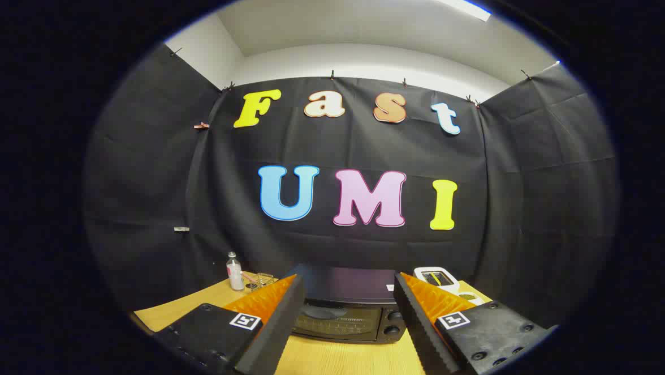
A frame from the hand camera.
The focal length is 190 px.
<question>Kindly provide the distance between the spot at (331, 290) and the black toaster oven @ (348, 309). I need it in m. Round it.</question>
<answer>Looks like 0.07 m.</answer>
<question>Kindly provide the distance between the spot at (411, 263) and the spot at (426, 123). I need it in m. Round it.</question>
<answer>Looks like 0.94 m.</answer>
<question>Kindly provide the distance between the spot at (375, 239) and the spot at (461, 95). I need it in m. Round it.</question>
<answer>Looks like 1.41 m.</answer>
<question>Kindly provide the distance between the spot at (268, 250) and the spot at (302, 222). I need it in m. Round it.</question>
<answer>Looks like 0.24 m.</answer>
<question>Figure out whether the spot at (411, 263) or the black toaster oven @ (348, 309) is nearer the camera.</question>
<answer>The black toaster oven @ (348, 309) sits closer.</answer>
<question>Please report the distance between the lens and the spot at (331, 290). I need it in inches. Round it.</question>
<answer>Roughly 14 in.</answer>
